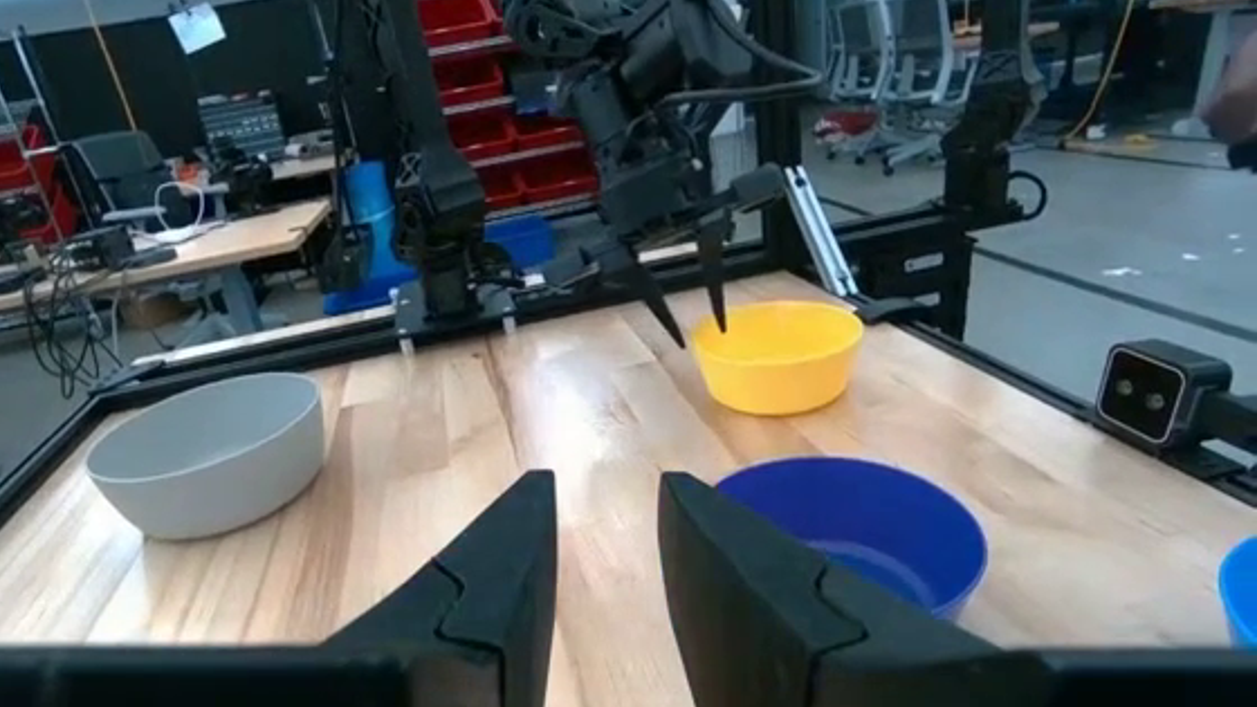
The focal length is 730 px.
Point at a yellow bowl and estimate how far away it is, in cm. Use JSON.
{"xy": [775, 366], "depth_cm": 48.1}
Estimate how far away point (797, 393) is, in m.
0.49
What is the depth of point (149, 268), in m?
1.93
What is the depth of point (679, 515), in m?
0.09
